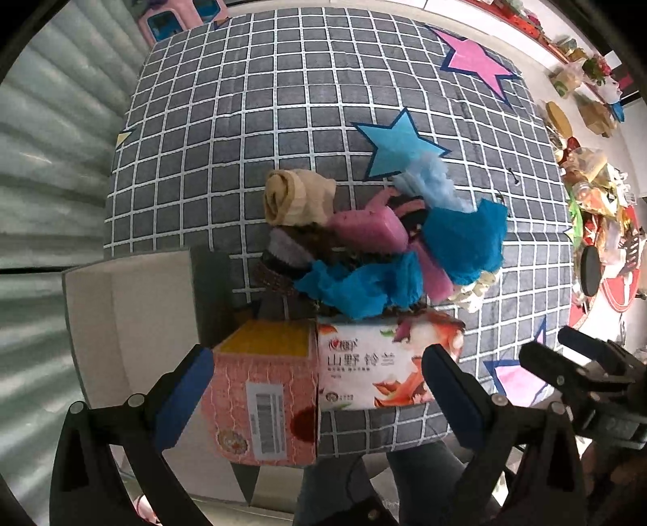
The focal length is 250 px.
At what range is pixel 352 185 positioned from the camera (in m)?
0.29

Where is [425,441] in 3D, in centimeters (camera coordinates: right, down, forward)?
(16.3, 25.1, 28.8)

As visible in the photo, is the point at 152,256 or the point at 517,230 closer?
the point at 152,256

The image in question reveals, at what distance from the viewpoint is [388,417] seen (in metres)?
0.28

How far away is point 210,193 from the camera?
11.42 inches

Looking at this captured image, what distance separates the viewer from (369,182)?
0.29m

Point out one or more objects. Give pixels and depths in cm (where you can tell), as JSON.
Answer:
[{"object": "pink box", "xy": [263, 397]}, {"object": "pink sponge", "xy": [370, 228]}, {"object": "rolled tan sock", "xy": [294, 196]}, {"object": "open grey bin", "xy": [134, 323]}, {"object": "white tissue pack", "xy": [380, 362], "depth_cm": 22.6}]

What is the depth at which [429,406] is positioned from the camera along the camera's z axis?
0.28 metres

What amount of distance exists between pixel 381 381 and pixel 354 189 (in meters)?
0.22

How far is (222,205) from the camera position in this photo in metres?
0.29

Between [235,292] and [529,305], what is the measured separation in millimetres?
441

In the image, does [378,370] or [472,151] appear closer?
[378,370]

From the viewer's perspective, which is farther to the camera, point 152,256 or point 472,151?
point 472,151

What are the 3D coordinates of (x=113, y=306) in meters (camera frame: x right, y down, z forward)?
(-0.268, 0.041, 0.241)

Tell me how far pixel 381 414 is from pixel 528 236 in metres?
0.35

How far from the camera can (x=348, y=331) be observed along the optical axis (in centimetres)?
22.5

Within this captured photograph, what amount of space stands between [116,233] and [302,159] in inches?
12.05

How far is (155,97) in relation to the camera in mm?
286
